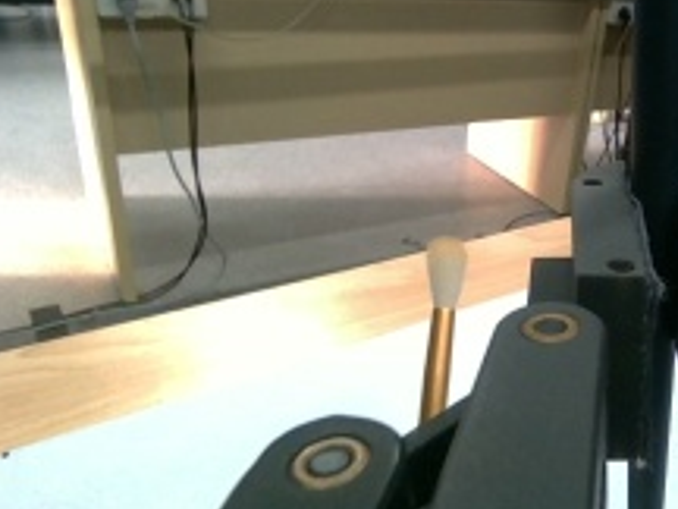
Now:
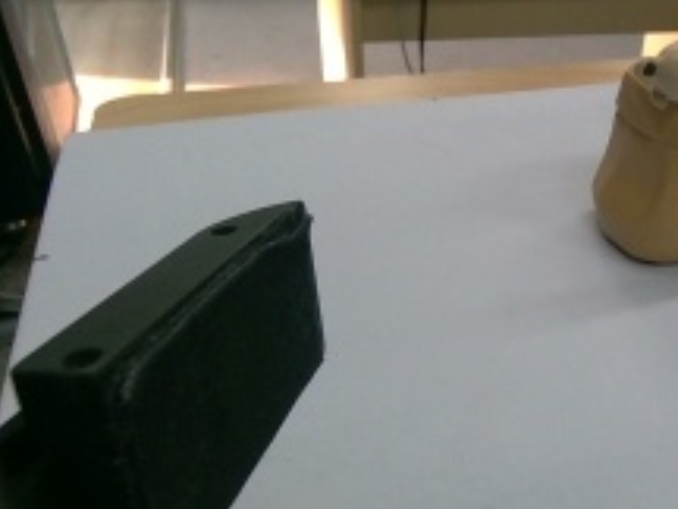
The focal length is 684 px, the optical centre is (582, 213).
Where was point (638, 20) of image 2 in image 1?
[459, 111]
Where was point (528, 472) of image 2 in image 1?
out of view
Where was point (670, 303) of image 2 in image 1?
out of view
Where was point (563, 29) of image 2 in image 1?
[371, 126]
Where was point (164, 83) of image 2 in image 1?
out of view
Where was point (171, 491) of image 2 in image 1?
on the gripper
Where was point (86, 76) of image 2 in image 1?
out of view
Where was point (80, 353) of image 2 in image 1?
on the gripper
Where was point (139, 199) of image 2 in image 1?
out of view
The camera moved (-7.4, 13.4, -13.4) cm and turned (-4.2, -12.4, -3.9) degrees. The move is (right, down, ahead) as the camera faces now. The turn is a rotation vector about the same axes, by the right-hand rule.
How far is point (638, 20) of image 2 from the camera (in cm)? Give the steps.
Same point in image 1: (459, 111)
Lens distortion: small
Without the rotation = (459, 111) rotated by (4.2, 12.4, 3.9) degrees = (617, 58)
Parallax in y = 58 - 20 = 38 px
Pixels from centre = 58 - 213 = -155 px
Depth = (focal length * move down - pixels from centre * move ahead) / parallax = (684 * 13.4 - (-155) * (-13.4)) / 38 = (9165.6 - 2077) / 38 = 7088.6 / 38 = 186.5 cm
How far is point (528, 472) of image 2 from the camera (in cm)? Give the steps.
Same point in image 1: out of view, so can't triangulate
Depth ~ 21.0 cm
